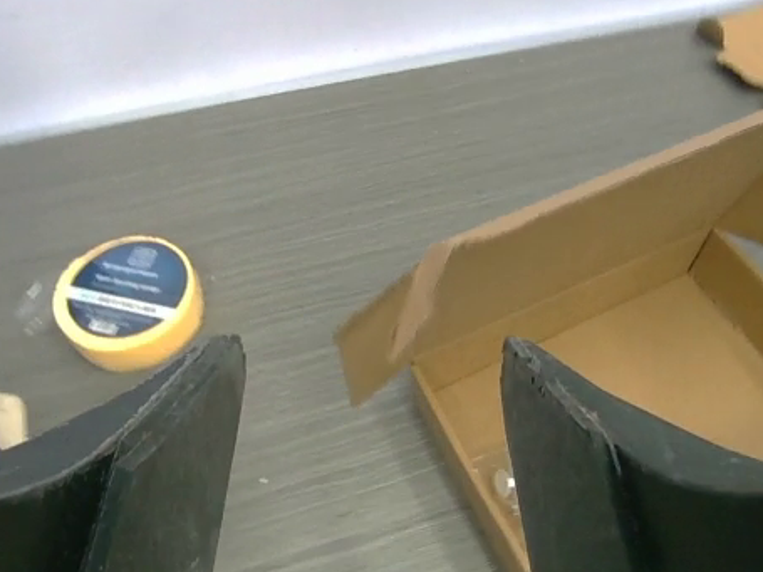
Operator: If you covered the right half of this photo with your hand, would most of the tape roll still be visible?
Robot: yes
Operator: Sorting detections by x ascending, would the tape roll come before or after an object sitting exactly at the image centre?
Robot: before
